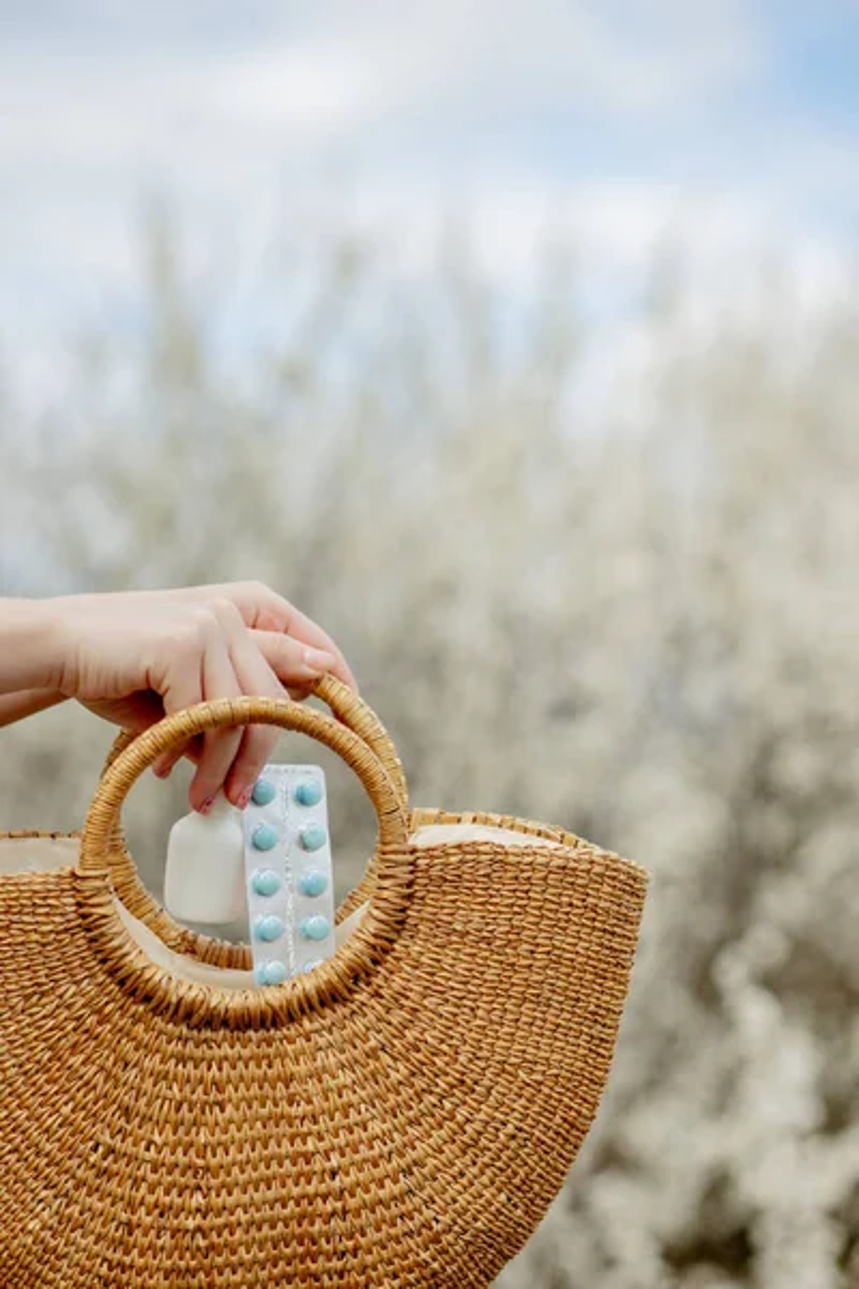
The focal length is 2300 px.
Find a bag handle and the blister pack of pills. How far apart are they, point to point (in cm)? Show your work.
Bag handle: at (299, 987), depth ≈ 98.9 cm
Blister pack of pills: at (288, 873), depth ≈ 106.2 cm
Difference in the image plane ≈ 4.3 cm
Depth difference = 106.2 − 98.9 = 7.3 cm
Total distance = √(difference in the image plane² + depth difference²) = √(4.3² + 7.3²) = 8.5 cm
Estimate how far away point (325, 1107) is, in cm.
98.5
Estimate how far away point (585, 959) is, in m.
1.046
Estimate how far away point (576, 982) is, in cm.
104.3
